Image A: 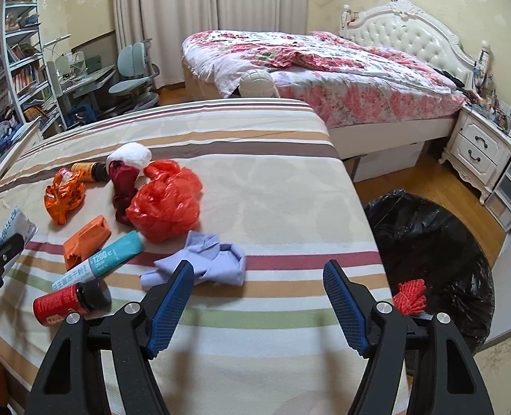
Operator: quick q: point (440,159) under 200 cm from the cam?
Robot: yes
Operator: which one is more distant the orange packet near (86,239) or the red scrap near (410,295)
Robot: the red scrap
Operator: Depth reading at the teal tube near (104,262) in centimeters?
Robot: 13.9 cm
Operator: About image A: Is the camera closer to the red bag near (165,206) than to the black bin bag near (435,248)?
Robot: yes
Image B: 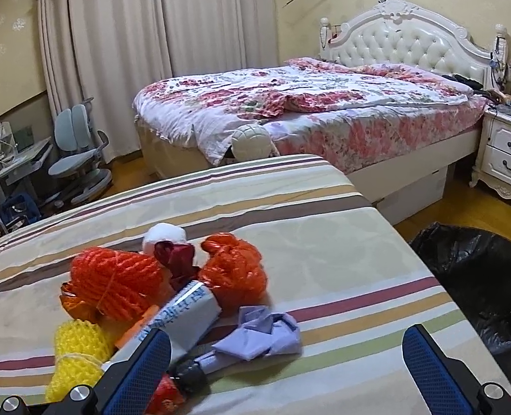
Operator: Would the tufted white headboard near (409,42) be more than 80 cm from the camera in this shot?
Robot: yes
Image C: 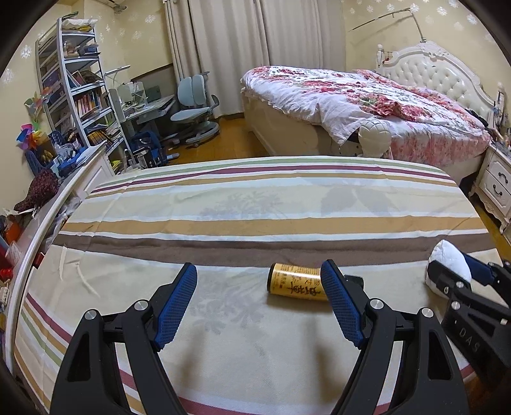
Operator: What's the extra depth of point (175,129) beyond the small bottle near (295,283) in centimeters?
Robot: 215.9 cm
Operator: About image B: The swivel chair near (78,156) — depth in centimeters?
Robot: 203.4 cm
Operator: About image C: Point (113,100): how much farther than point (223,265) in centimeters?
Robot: 99.5 cm
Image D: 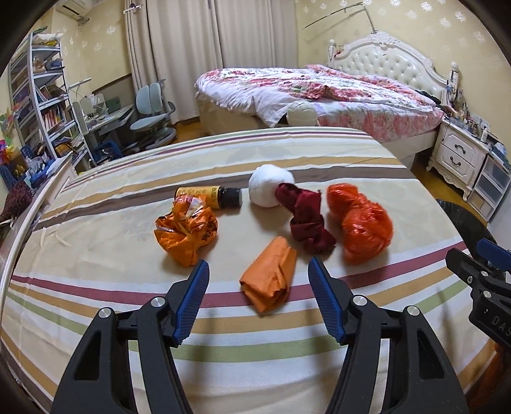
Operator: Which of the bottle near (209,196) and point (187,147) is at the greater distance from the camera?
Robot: point (187,147)
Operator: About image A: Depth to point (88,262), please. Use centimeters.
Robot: 13.5 cm
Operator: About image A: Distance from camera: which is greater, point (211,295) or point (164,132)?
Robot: point (164,132)
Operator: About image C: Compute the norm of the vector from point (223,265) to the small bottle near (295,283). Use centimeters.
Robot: 7.0 cm
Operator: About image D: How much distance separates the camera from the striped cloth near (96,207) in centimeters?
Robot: 23.1 cm
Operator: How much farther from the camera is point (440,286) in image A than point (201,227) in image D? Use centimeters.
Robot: 11.3 cm
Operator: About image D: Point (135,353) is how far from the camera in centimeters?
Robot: 9.6 cm
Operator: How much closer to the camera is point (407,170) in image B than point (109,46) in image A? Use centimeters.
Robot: 57.9 cm
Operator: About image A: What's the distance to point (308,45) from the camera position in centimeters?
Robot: 100.6 cm
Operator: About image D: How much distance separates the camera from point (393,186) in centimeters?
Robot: 21.0 cm
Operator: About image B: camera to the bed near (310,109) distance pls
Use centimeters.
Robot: 79.8 cm
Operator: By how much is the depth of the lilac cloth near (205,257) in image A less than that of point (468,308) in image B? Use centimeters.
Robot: 20.6 cm
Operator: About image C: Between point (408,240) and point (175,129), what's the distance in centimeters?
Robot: 274.2 cm
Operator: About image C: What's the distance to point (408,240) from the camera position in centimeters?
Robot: 15.7 cm
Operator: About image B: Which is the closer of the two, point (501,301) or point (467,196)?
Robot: point (501,301)
